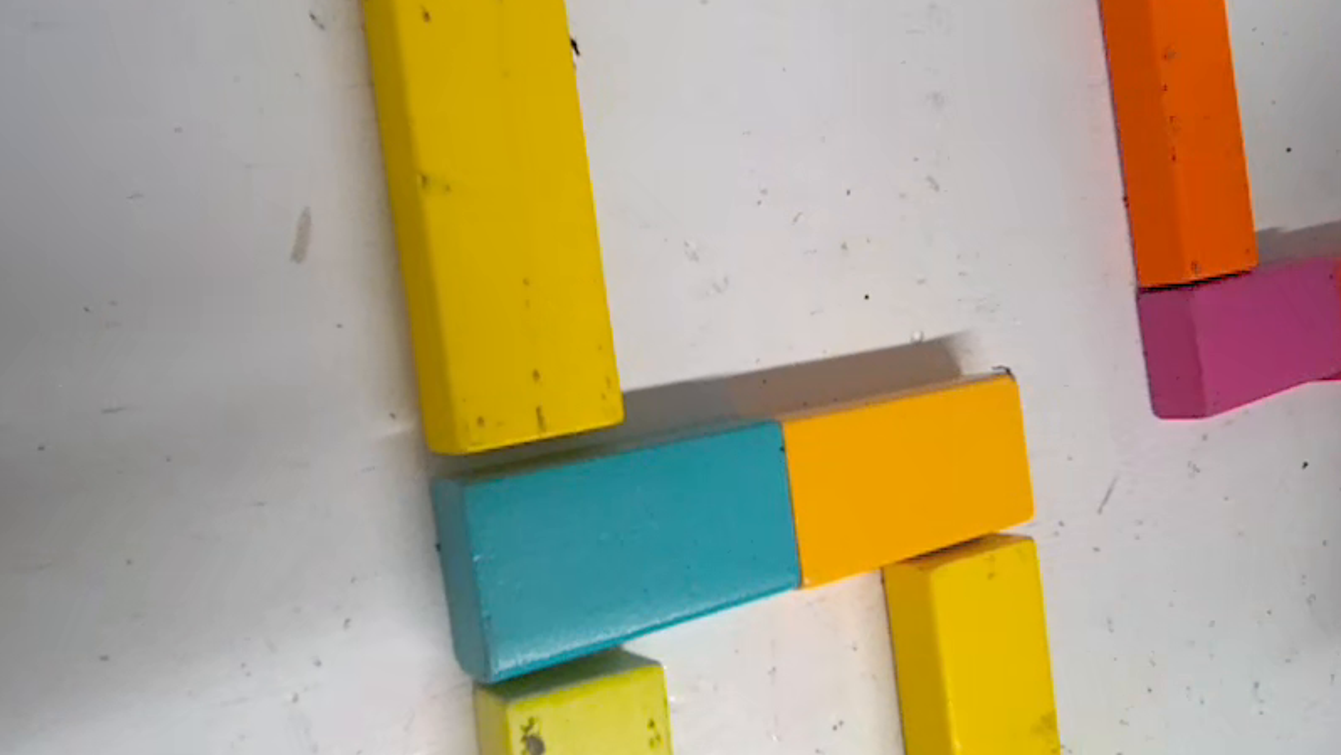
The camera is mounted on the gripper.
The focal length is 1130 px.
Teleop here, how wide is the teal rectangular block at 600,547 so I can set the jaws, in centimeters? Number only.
2.8
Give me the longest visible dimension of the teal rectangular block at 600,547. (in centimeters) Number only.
6.1
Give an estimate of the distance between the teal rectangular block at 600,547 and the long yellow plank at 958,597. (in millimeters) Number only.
79
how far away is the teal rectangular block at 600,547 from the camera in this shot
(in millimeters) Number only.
181
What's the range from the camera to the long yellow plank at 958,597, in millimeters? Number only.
220
